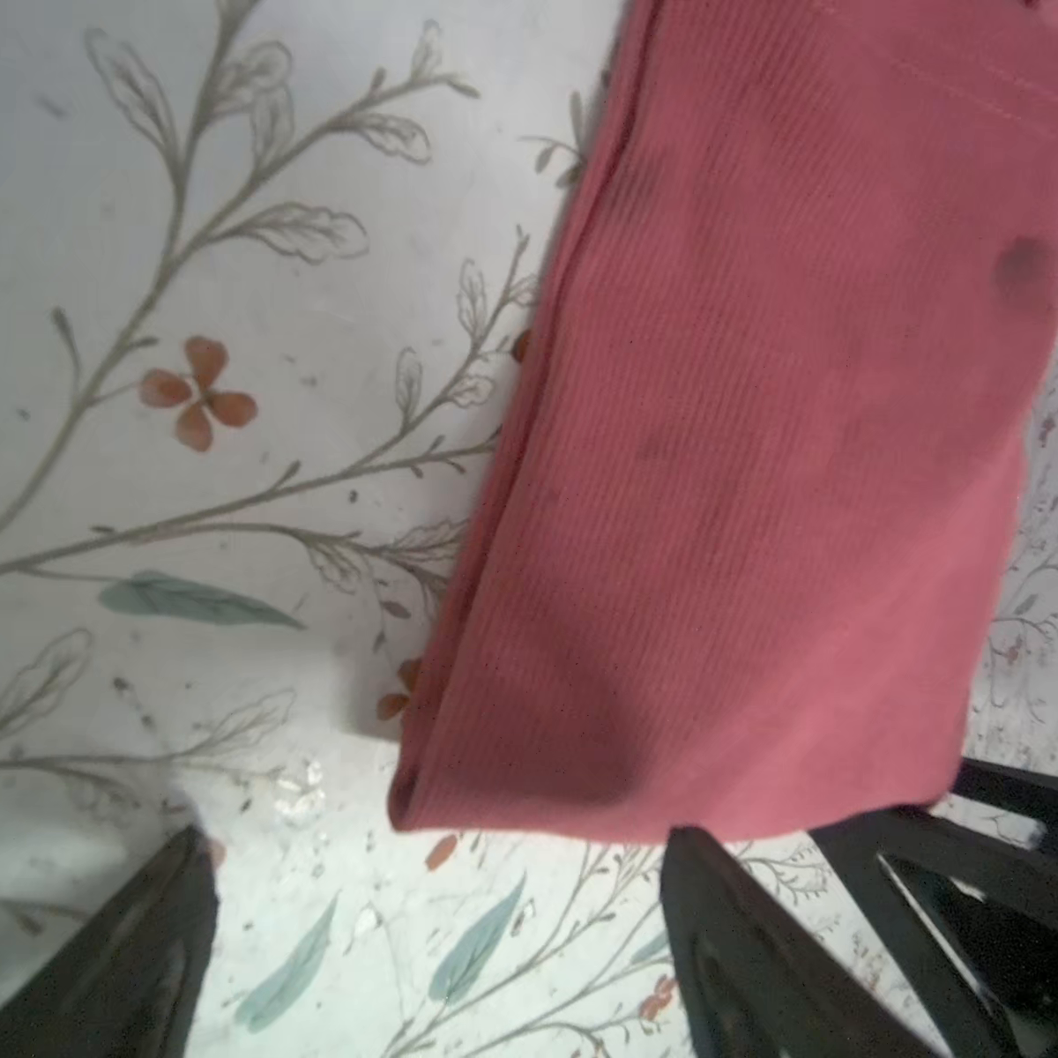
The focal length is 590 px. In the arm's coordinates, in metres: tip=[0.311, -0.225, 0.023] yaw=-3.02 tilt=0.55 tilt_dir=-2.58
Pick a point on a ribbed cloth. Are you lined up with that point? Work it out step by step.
Ribbed cloth: at (721, 600)
Spot straight below the gripper: (402, 808)
Gap right in the picture ≈ 0.061 m
Gap up in the picture ≈ 0.032 m
Picture right, in the arm's axes = (cos(yaw), sin(yaw)) = (cos(-3.02), sin(-3.02)) = (-0.993, -0.121)
Picture up, in the arm's axes = (-sin(yaw), cos(yaw)) = (0.121, -0.993)
Move = gap right × picture right + gap up × picture up = 0.061 × (-0.993, -0.121) + 0.032 × (0.121, -0.993) = (-0.057, -0.039) m
Target = tip + move = (0.311, -0.225) + (-0.057, -0.039) = (0.254, -0.264) m
Distance to move = √((-0.057)² + (-0.039)²) = 0.069 m
Lined up (within 0.02 m)? 0.069 ≥ 0.02, so no
